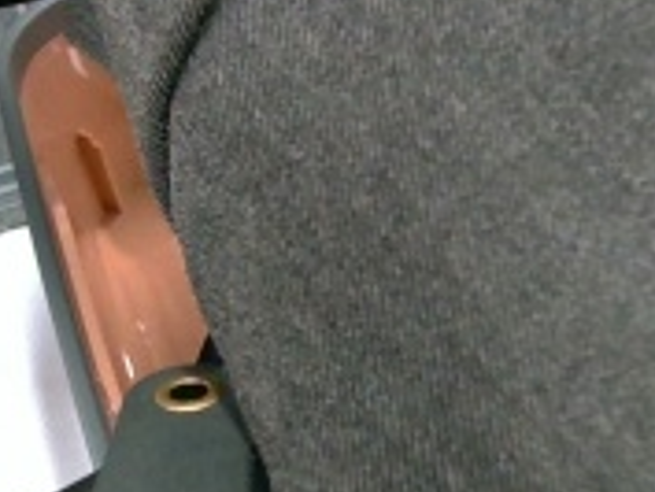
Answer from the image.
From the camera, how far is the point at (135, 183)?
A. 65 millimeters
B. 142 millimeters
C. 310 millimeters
C. 310 millimeters
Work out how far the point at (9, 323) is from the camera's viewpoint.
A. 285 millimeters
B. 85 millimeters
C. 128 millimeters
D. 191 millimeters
A. 285 millimeters
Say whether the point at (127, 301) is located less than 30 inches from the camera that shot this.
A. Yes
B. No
A. Yes
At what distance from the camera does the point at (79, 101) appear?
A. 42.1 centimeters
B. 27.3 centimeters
B. 27.3 centimeters
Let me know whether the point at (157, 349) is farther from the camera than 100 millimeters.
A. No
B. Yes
B. Yes
